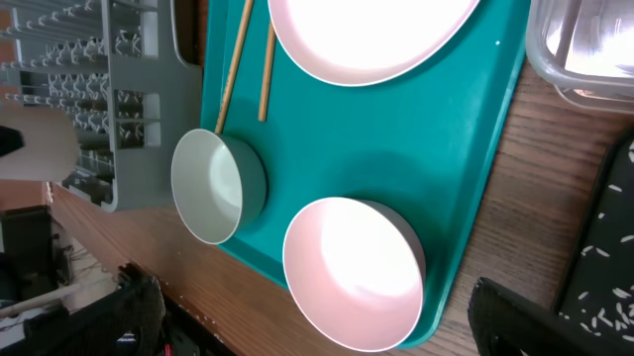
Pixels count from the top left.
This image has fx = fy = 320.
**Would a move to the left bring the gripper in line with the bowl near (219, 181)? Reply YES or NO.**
YES

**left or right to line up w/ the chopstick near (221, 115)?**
left

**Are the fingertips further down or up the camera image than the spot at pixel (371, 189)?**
down

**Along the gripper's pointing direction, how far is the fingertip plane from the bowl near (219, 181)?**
approx. 27.5 cm

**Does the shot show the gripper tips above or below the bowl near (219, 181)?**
below

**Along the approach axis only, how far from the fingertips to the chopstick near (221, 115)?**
approx. 28.9 cm

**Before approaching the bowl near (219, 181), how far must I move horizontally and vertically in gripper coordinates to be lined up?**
left 11.5 cm / down 9.4 cm

